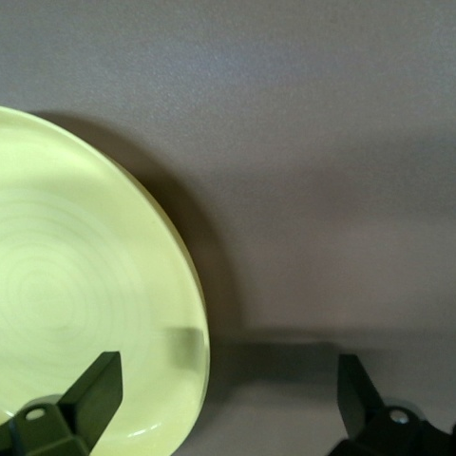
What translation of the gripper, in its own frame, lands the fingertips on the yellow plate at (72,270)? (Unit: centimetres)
From the current fingertip position, the yellow plate is reached by moving 7.5 centimetres to the left, 4.0 centimetres up and 1.1 centimetres forward.

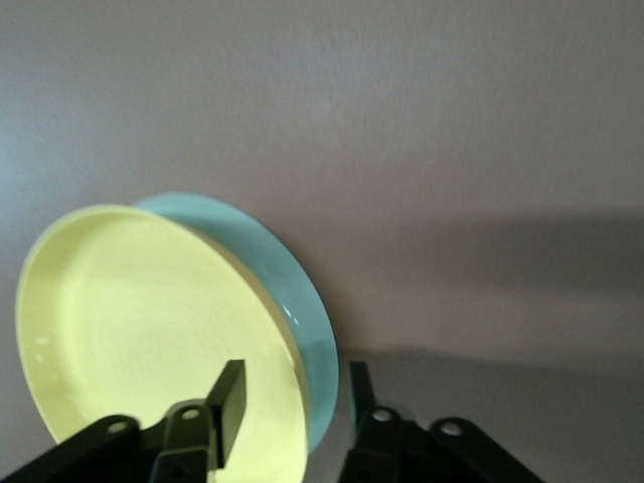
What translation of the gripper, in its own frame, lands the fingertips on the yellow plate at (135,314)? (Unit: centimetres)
From the current fingertip position, the yellow plate is reached by moving 9.3 centimetres to the left, 1.4 centimetres up and 5.3 centimetres forward.

